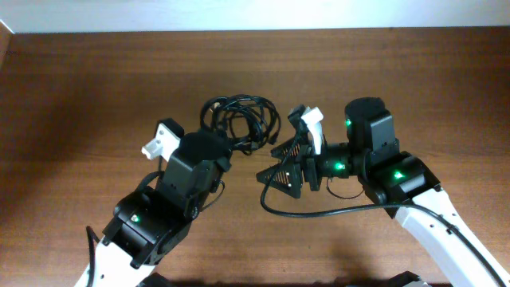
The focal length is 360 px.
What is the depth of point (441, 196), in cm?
48.4
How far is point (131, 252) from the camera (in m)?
0.428
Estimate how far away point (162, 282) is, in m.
0.703
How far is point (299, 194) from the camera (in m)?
0.575
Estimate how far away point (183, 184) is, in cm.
45.2
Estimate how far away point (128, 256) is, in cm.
42.7
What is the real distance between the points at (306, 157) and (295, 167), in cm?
2.7
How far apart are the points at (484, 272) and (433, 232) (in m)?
0.068
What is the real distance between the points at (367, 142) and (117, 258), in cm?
37.1
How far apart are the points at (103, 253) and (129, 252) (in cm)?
3.2
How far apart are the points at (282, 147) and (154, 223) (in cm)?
31.2
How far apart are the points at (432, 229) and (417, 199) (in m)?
0.042
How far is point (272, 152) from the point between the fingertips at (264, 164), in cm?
4.8
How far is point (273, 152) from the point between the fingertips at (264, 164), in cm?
4.8
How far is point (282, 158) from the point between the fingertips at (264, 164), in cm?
5.3
